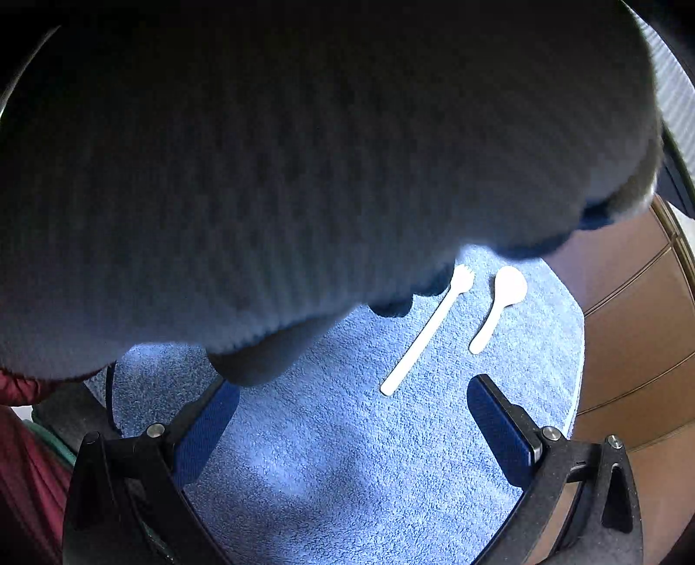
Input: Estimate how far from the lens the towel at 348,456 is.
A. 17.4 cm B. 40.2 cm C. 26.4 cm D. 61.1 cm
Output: A
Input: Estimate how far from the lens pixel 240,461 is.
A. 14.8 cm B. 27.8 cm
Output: A
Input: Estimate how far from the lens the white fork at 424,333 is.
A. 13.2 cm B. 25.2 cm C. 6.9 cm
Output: B
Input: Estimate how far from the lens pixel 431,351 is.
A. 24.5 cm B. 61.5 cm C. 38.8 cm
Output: A
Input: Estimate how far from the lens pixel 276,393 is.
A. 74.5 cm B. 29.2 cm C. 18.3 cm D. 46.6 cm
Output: C
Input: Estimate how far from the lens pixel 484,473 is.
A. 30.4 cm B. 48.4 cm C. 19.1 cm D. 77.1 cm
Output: C
